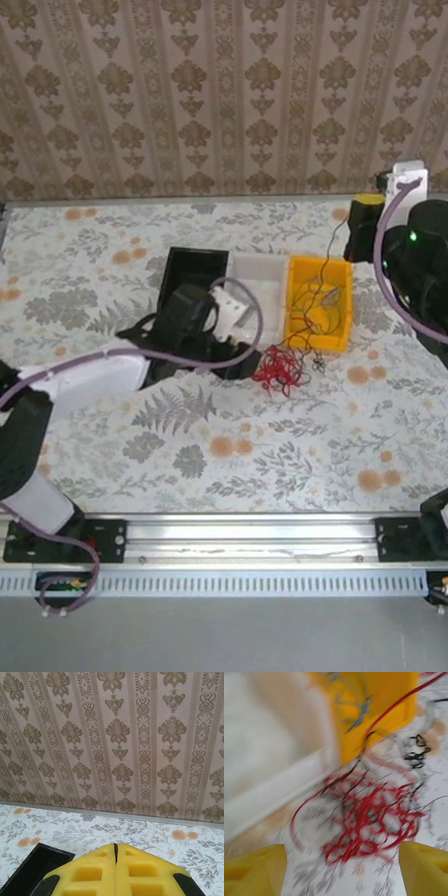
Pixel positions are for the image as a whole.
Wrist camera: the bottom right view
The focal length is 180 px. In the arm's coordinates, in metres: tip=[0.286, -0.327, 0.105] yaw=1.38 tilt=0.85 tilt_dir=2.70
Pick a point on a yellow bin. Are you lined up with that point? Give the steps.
Yellow bin: pixel (401, 706)
Going straight down, the gripper lands at: (317, 852)
Offset right in the image ~ 0.083 m
Offset up in the image ~ 0.151 m
Image right, in the arm's axes = (cos(yaw), sin(yaw)) = (cos(1.38), sin(1.38)) = (0.190, 0.982)
Image up, in the arm's axes = (-sin(yaw), cos(yaw)) = (-0.982, 0.190)
Move = offset right * image right + offset up * image up = 0.083 * (0.190, 0.982) + 0.151 * (-0.982, 0.190) = (-0.133, 0.110) m
New position = tip + move = (0.286, -0.327) + (-0.133, 0.110) = (0.153, -0.217) m
Distance to move = sqrt((-0.133)**2 + 0.110**2) = 0.173 m
Lined up (within 0.02 m)? 0.173 >= 0.02, so no
